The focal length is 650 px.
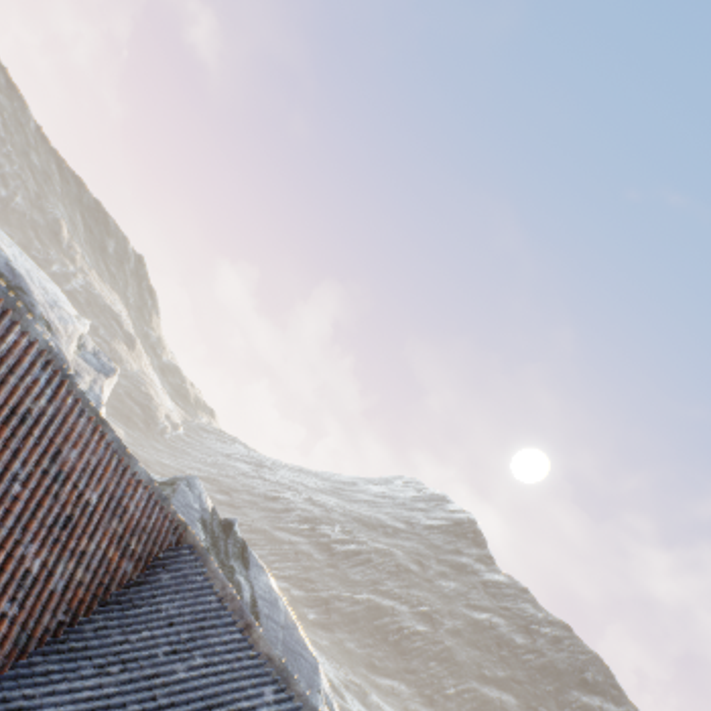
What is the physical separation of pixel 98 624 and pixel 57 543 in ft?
4.39

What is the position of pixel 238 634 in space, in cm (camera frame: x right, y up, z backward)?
(-176, -423, -913)

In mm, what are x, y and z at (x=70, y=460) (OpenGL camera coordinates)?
(-4226, -1527, -8912)

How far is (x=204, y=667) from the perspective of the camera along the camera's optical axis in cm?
823

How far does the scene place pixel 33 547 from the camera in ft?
25.9

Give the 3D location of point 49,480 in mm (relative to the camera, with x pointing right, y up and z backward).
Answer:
(-4367, -1758, -8512)

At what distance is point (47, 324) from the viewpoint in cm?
2474

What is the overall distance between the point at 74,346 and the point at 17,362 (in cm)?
1947

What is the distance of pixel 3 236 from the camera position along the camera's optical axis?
28.1 metres

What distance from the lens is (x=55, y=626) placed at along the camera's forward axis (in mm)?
8008

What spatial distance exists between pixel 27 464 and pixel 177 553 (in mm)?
3481

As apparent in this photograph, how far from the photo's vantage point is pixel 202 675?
26.4ft

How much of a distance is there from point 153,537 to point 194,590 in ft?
4.16

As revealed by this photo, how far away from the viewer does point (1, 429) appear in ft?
25.8

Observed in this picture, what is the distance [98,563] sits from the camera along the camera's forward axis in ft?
29.7

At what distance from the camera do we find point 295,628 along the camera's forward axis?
85.4ft
